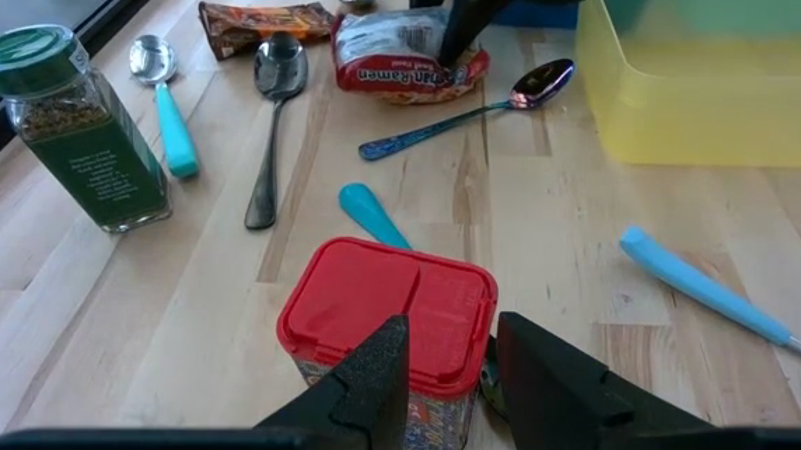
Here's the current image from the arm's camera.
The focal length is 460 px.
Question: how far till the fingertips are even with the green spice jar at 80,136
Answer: 13.8 cm

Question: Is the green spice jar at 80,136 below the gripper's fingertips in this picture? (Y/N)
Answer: N

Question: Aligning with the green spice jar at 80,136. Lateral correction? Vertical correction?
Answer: left: 18.0 cm, up: 3.3 cm

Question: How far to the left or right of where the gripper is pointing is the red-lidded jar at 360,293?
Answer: left: 2.7 cm

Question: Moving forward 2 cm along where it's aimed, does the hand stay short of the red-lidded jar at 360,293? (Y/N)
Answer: Y

